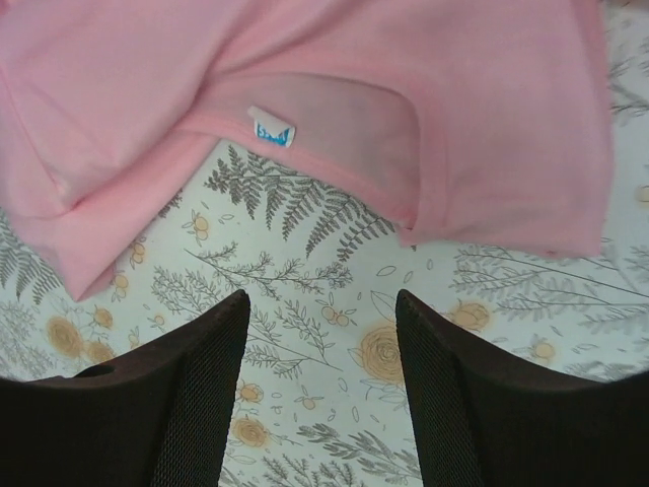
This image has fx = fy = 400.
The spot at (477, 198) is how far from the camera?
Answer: 20.8 centimeters
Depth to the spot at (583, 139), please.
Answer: 19.0 centimeters
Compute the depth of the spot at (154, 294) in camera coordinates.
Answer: 30.3 centimeters
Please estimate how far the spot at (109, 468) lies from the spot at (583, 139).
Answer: 22.2 centimeters
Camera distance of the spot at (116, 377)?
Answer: 6.8 centimeters
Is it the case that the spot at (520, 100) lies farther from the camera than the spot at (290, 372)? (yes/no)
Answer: No
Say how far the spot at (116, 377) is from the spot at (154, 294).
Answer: 25.3 centimeters
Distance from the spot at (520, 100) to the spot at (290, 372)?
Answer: 22.2 centimeters
